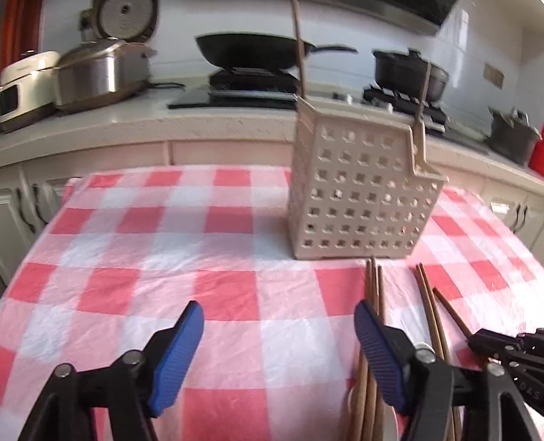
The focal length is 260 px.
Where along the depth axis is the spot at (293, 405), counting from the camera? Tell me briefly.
The spot at (293, 405) sits 14.3cm from the camera.
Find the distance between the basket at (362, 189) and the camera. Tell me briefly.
The camera is separated from the basket at (362, 189) by 22.1cm.
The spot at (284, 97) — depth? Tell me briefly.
In camera coordinates, the spot at (284, 97) has a depth of 57.8cm.
